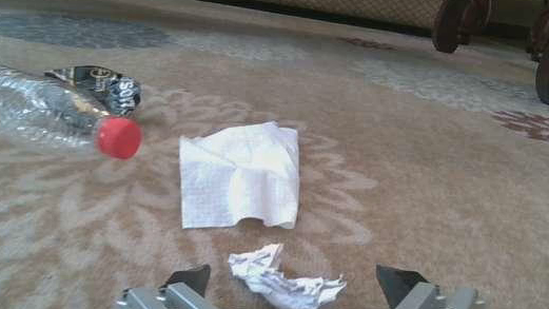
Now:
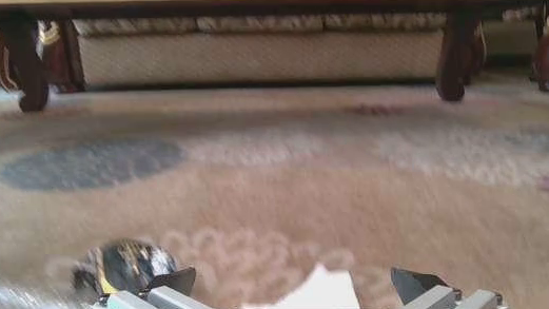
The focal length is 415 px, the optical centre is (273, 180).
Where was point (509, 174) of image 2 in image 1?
[471, 104]
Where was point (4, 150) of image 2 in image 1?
out of view
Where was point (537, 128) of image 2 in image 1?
[514, 82]
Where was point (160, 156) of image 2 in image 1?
[146, 37]
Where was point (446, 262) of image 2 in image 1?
[387, 143]
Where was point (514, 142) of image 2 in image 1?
[487, 86]
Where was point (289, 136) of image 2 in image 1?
[276, 45]
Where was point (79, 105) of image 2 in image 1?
out of view
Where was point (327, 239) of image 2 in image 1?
[286, 113]
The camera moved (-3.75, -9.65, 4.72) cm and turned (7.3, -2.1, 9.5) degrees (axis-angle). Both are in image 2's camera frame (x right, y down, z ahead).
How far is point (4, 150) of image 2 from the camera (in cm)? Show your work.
In image 1: out of view, so can't triangulate
Depth by eye ≈ 96.0 cm
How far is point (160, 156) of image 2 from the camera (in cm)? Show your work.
In image 1: (146, 37)
Lens distortion: small
Corrected for the turn = (146, 37) rotated by (-7.3, 2.1, -9.5) degrees = (149, 115)
Parallax in y = 115 - 156 = -41 px
Pixels from centre = 115 - 180 = -65 px
Depth = (focal length * move down - pixels from centre * move ahead) / parallax = (415 * (-9.65) - (-65) * 4.72) / (-41) = (-4004.75 - (-306.8)) / (-41) = -3697.95 / (-41) = 90.2 cm
